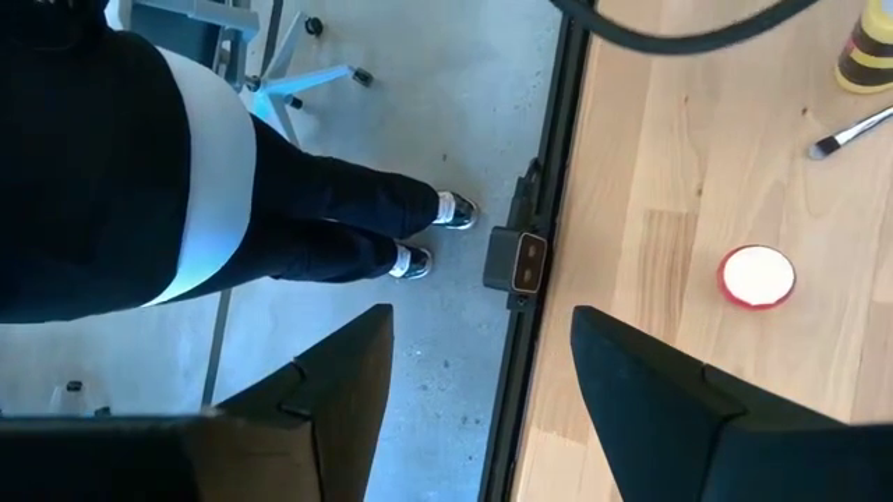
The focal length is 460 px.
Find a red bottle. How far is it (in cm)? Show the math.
Location: (756, 276)
Endpoints: (756, 246), (756, 310)
Size in pixels = 310 - 246 = 64 px
True size ≈ 3.0 cm
Distance from the camera = focal length · true size / size in pixels = 460 · 3.0 / 64 = 21.6 cm
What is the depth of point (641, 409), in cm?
7.5
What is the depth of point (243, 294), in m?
1.882
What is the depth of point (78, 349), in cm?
265.7
